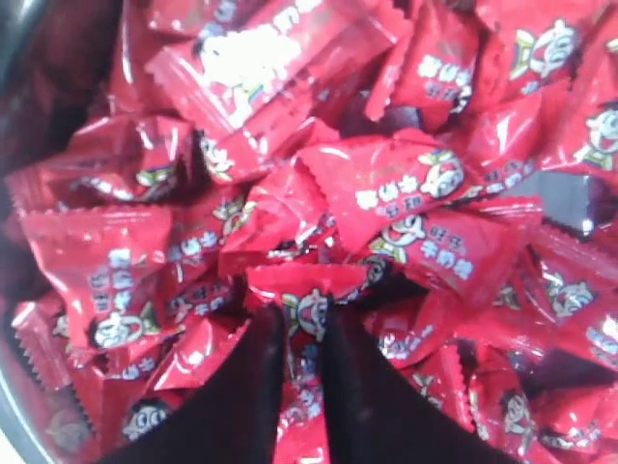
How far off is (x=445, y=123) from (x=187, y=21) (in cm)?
6.6

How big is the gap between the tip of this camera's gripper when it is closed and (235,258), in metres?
0.027

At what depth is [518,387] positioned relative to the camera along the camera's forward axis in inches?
5.72

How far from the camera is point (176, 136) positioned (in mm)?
106

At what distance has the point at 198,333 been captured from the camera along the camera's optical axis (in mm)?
128

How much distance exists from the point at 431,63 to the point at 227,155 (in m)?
0.050

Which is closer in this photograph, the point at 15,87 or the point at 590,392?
the point at 15,87

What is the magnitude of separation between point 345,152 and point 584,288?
0.082 meters

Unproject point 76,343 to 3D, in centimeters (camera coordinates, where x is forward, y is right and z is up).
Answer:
(11.6, -5.6, -3.2)

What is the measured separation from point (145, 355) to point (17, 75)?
8.2 centimetres

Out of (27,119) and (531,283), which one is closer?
(27,119)

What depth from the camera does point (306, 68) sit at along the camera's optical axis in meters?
0.091

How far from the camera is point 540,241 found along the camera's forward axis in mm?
134

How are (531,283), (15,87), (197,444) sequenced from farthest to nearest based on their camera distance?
1. (531,283)
2. (15,87)
3. (197,444)

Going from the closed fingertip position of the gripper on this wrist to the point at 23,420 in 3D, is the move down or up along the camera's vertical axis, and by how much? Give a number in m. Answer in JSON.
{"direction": "down", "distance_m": 0.022}

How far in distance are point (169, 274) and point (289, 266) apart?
3.3 centimetres

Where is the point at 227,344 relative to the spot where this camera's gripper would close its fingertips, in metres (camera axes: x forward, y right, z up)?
(0.010, -0.021, -0.004)

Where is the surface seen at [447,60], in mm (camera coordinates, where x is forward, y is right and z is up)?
(105, 31, 33)

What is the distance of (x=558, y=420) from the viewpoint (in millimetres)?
152

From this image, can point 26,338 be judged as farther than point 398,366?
No

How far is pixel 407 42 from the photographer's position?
0.098 m

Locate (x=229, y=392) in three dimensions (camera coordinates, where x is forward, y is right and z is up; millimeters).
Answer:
(77, -13, -29)

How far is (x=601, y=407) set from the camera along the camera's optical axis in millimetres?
147

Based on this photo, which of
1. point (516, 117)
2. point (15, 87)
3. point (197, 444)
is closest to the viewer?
point (197, 444)

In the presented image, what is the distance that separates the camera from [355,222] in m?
0.113

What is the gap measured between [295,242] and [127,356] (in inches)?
2.28

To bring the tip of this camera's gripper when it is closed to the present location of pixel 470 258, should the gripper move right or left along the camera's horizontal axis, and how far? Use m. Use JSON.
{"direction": "right", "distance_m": 0.042}
